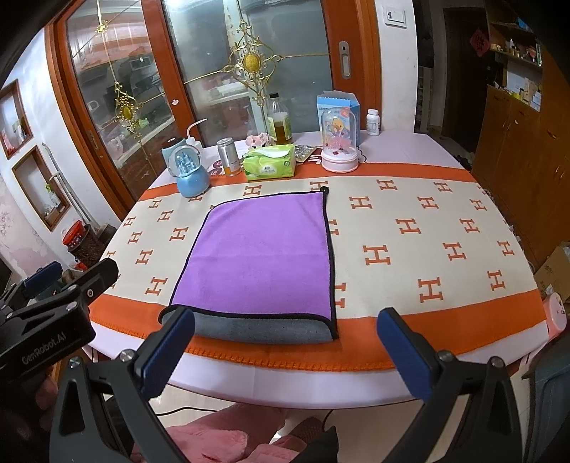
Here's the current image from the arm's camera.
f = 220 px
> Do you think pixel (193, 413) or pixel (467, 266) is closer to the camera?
Pixel (467, 266).
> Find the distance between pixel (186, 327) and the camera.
Approximately 4.0 in.
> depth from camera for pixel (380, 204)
Approximately 17.8 in.
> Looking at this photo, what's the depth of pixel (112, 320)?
Approximately 13.6 in.
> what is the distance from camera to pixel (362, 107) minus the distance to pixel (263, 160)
Approximately 6.1 in.
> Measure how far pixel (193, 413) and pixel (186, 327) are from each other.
Approximately 43.7 in.
